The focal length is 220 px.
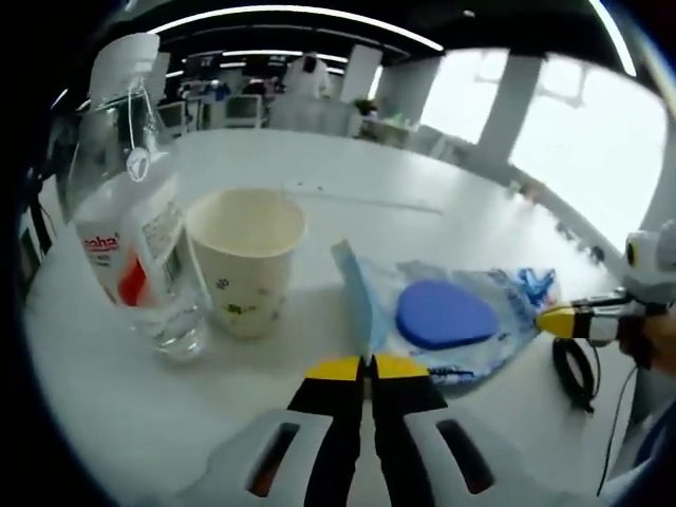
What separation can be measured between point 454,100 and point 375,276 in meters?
3.887

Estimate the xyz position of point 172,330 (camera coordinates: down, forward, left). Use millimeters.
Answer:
(39, 89, 105)

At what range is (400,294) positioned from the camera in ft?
0.624

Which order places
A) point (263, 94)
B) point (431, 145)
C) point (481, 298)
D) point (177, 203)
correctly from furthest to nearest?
1. point (431, 145)
2. point (263, 94)
3. point (177, 203)
4. point (481, 298)

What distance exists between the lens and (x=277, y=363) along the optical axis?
131mm

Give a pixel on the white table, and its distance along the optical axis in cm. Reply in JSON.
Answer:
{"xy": [349, 173], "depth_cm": 44.7}

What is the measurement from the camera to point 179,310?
87mm

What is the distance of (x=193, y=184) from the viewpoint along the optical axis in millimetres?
281

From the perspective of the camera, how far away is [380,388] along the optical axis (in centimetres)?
7.9

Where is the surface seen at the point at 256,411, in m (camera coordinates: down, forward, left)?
(0.090, 0.101, 0.062)

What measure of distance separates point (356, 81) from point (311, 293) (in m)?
5.579

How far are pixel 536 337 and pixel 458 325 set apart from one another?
5.70 inches

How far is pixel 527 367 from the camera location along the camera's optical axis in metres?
0.167

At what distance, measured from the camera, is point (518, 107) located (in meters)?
1.707

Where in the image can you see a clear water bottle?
[127, 210]

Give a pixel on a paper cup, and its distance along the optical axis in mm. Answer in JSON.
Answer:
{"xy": [248, 264], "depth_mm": 91}

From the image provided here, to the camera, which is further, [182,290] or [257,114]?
[257,114]

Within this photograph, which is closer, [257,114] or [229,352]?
[229,352]

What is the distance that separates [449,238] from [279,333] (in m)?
0.283

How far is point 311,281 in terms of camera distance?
196mm
